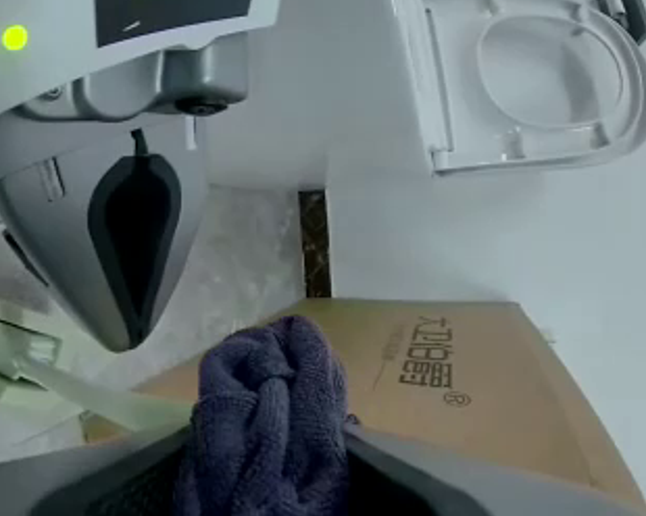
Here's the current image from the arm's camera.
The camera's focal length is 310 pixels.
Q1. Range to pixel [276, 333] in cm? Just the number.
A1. 11.2

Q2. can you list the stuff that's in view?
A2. i can see a dark blue cloth, a brown cardboard box with dark printed characters, a grey and white machine with a yellow-green light, and a white plastic part with a round recess.

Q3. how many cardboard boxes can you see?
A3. there's one cardboard box.

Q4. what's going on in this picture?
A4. a gripper at the bottom seems to be holding a bunched-up dark blue cloth in front of a brown cardboard box, with grey and white equipment at the upper left and a white plastic piece at the upper right.

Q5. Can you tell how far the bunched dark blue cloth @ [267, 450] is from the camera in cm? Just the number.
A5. 7.4

